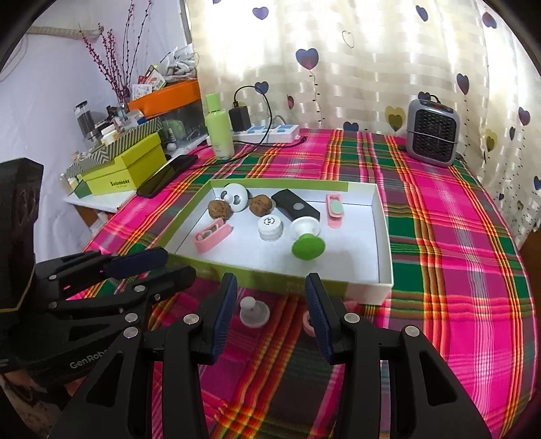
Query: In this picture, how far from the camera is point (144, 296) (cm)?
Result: 10.1 cm
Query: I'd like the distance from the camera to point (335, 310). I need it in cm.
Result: 8.3 cm
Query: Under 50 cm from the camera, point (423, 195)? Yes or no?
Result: Yes
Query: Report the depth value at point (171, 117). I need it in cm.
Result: 53.7 cm
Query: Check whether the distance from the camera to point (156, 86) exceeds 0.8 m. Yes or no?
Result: No
